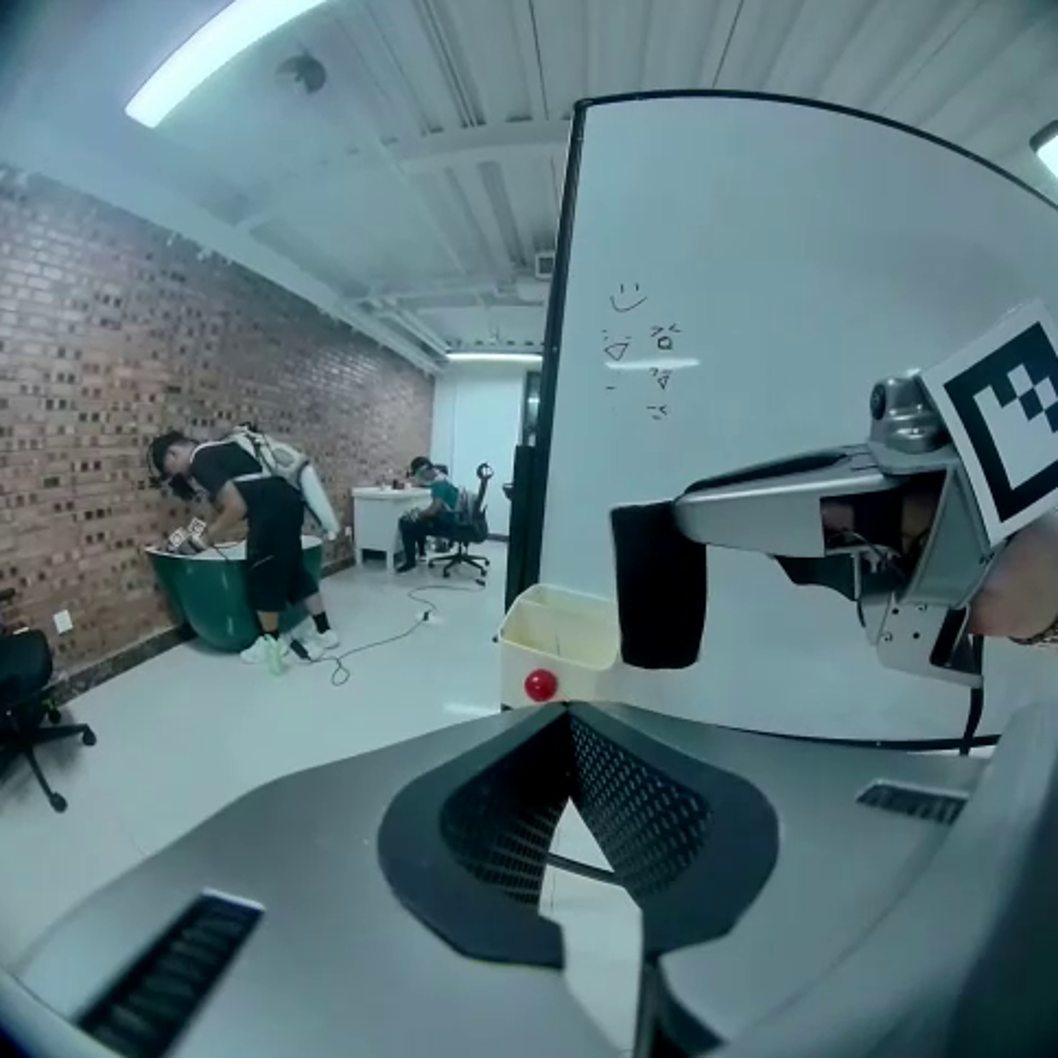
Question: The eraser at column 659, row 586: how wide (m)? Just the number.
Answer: 0.052

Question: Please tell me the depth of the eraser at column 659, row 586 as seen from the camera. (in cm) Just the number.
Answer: 18.5

